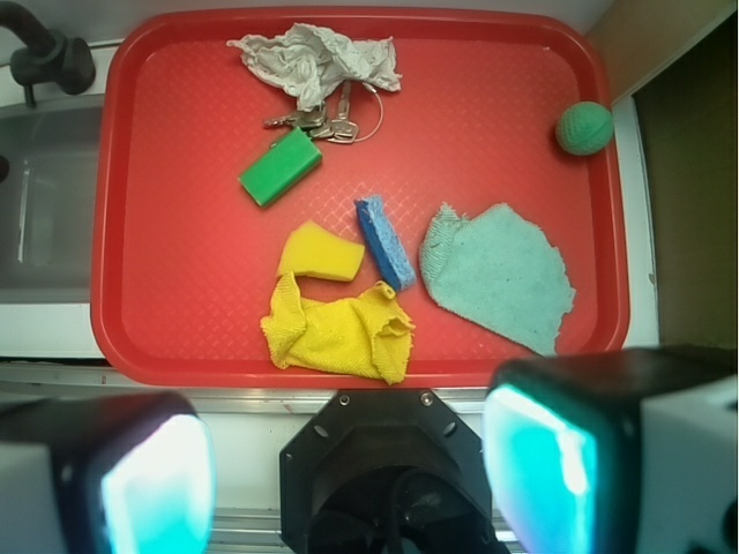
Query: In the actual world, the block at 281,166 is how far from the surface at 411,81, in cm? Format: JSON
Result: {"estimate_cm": 13.3}
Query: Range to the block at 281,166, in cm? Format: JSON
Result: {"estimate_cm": 28.2}
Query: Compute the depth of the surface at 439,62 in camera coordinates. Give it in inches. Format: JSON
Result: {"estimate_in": 12.3}
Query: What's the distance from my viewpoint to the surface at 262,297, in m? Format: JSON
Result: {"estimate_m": 0.290}
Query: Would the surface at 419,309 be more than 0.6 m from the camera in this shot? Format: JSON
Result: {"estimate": false}
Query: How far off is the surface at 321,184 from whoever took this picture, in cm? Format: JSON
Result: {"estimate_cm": 29.9}
